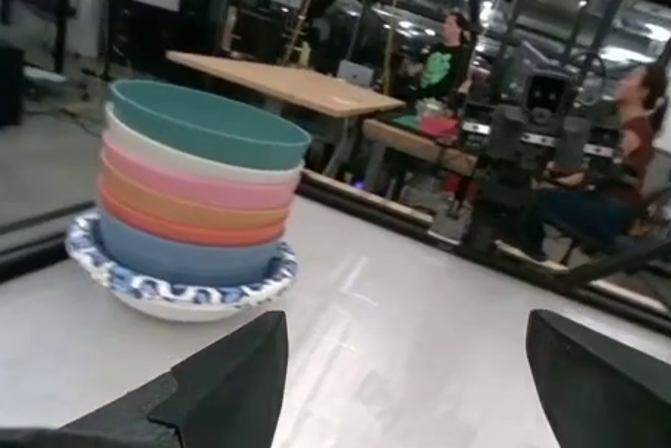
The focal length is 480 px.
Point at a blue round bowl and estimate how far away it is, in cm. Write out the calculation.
Location: (185, 263)
Edge pixels: (99, 238), (266, 267)
Size in pixels = √((266 − 99)² + (267 − 238)²) = 169 px
Actual size ≈ 13.1 cm
Depth = focal length × actual size / size in pixels = 480 × 13.1 / 169 = 37.2 cm
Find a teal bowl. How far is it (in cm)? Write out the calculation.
Location: (231, 137)
Edge pixels: (112, 102), (304, 150)
Size in pixels = √((304 − 112)² + (150 − 102)²) = 198 px
Actual size ≈ 13.9 cm
Depth = focal length × actual size / size in pixels = 480 × 13.9 / 198 = 33.7 cm
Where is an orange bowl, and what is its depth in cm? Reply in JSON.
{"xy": [188, 234], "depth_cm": 34.9}
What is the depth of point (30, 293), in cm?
37.2
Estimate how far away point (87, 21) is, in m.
4.107
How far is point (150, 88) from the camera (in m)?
0.396
